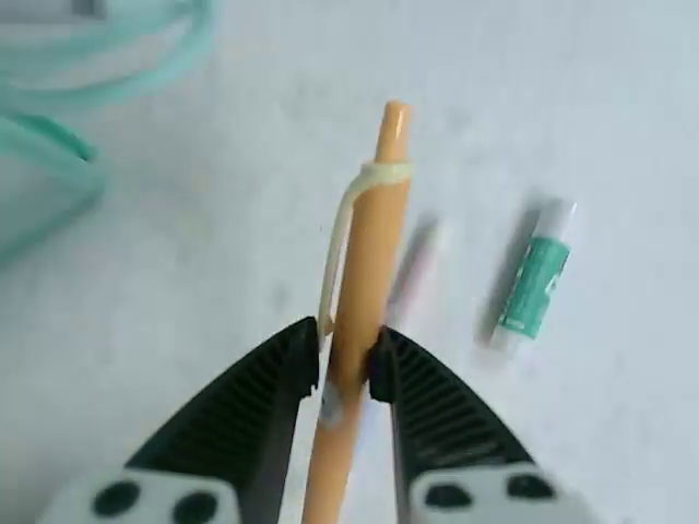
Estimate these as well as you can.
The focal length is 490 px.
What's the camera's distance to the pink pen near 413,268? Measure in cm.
24 centimetres

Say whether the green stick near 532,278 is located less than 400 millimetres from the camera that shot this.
Yes

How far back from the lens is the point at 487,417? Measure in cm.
9 centimetres

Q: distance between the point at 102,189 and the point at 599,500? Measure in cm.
29 centimetres

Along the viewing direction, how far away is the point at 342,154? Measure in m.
0.24 metres

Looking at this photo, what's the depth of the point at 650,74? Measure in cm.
25 centimetres

